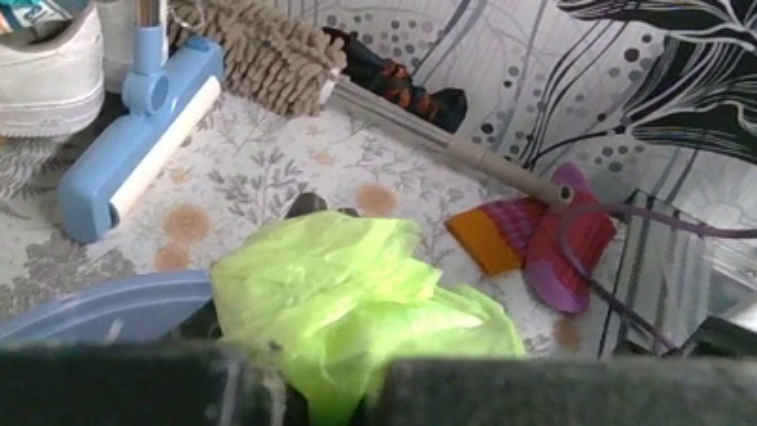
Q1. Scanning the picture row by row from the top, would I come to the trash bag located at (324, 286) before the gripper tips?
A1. No.

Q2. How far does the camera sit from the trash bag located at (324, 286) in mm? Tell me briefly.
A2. It's 99 millimeters away.

